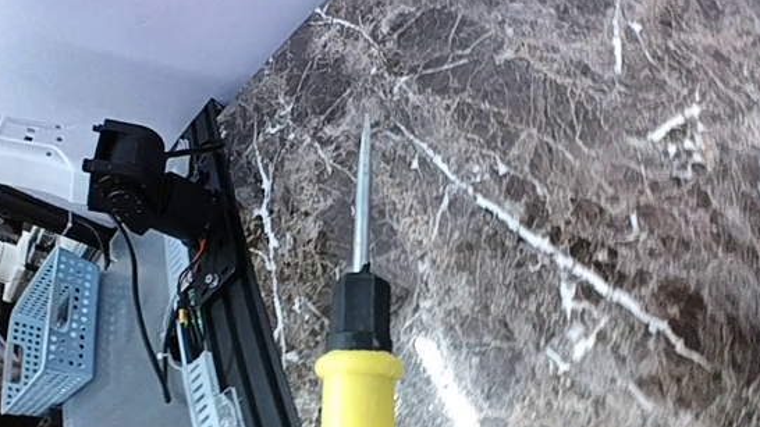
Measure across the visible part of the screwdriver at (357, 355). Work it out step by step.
Actual size ≈ 1.4 cm
Edges: (325, 355), (394, 356)
Apparent size = √((394 - 325)² + (356 - 355)²) = 69 px
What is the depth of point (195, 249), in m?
0.485
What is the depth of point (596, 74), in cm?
26.5
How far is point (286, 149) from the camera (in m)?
0.456
